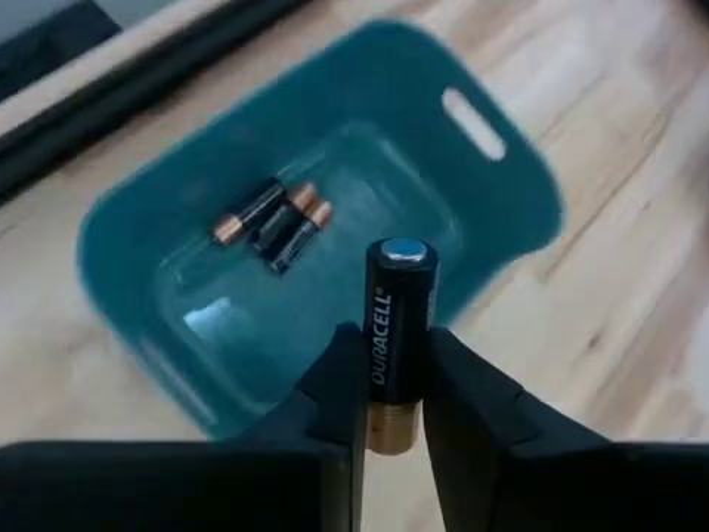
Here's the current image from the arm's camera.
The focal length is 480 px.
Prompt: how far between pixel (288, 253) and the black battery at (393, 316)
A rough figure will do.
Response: 18 centimeters

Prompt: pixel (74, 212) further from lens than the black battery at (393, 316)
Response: Yes

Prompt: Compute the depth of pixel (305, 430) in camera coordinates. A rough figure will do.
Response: 6 centimeters

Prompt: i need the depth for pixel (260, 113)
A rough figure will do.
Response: 22 centimeters

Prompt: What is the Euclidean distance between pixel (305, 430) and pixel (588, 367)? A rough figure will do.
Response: 30 centimeters

